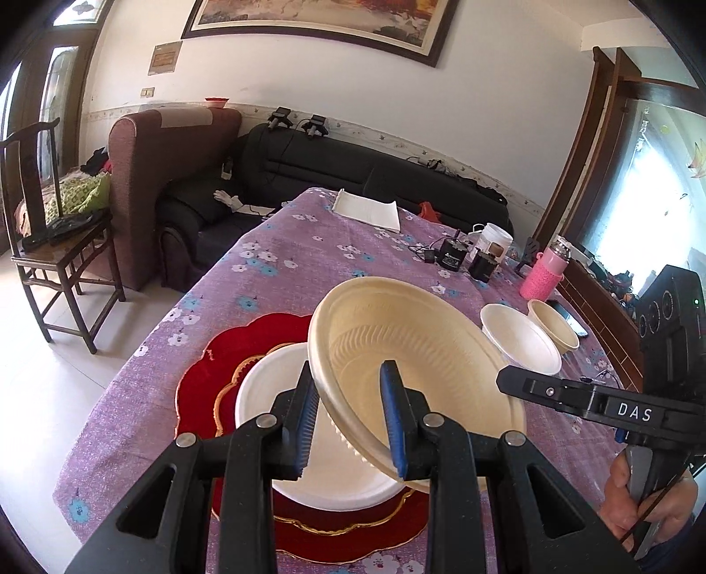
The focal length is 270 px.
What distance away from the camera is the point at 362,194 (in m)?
1.480

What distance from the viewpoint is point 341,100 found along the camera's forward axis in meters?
1.407

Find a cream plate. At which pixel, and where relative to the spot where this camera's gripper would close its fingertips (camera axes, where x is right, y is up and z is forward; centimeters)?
(411,367), offset (4.0, -1.2, 4.6)

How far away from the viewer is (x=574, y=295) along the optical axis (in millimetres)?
1084

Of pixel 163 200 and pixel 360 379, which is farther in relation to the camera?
pixel 163 200

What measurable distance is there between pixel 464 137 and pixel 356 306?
186.5 cm

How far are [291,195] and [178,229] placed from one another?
0.656 m

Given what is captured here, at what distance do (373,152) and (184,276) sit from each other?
4.231 feet

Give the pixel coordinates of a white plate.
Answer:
(274,389)

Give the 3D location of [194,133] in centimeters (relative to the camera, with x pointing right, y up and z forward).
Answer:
(-80.5, 83.8, 102.8)

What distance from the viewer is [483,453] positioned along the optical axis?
0.212ft

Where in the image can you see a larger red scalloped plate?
(247,345)

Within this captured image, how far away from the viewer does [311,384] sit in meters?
0.102

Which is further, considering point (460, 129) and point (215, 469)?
point (460, 129)

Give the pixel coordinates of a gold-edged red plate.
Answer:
(234, 389)

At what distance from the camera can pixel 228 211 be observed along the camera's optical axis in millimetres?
1204

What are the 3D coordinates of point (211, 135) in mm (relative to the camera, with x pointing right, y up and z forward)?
(-793, 915, 1181)

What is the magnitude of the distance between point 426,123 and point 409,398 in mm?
1858

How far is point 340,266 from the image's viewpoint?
411mm

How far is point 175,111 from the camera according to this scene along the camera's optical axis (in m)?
0.834

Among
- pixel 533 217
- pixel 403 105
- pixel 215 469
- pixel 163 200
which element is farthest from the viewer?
pixel 533 217

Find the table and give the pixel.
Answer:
(146,398)
